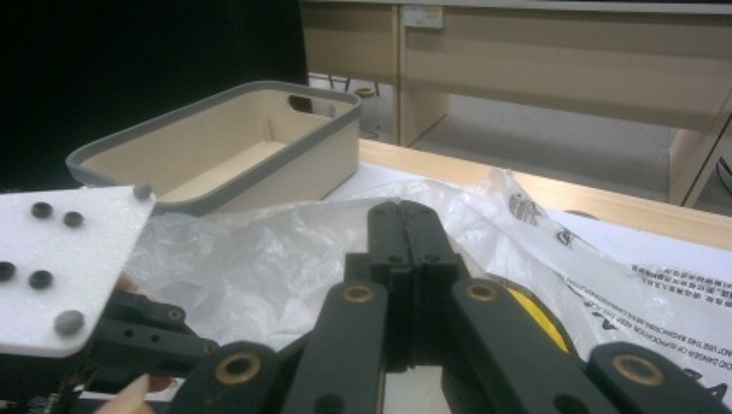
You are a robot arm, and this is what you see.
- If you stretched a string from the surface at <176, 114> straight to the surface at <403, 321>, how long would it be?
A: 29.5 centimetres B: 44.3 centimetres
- B
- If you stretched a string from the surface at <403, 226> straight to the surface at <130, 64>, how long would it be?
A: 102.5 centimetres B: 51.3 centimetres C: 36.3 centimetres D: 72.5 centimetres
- A
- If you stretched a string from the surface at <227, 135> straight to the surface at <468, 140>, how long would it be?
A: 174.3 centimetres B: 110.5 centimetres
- A
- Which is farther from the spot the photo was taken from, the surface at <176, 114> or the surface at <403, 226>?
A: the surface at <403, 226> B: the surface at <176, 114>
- B
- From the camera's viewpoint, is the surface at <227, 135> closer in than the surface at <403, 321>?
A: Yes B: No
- B
